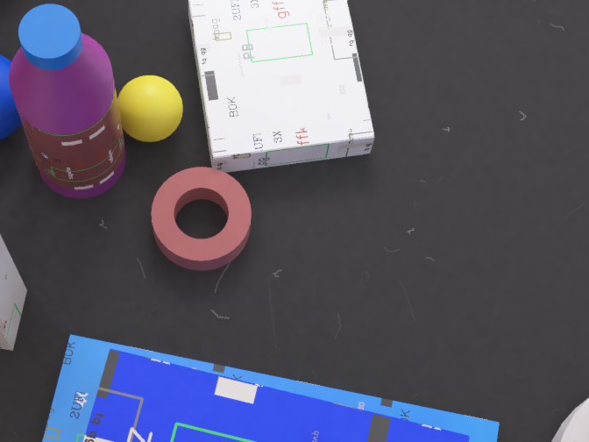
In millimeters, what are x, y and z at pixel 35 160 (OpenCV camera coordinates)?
(-151, -35, 744)

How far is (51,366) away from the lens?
0.732 meters

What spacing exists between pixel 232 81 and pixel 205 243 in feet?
0.334

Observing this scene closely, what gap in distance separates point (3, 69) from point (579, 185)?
35.3 centimetres

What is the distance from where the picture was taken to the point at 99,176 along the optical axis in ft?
2.442

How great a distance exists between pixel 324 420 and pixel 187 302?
11.5cm

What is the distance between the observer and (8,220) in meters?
0.760

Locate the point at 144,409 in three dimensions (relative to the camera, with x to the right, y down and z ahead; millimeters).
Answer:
(-81, 101, 687)

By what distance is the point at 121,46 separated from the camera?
803mm

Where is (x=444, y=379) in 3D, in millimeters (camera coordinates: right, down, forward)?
(87, 91, 743)

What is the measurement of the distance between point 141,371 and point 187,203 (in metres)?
0.120

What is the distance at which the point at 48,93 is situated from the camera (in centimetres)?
64.8

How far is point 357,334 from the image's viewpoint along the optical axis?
748mm

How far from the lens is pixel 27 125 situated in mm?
685

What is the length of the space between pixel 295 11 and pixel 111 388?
25.9 cm

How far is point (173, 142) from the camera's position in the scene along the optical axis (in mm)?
783

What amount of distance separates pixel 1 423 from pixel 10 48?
0.235m

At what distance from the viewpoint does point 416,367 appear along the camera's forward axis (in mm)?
744
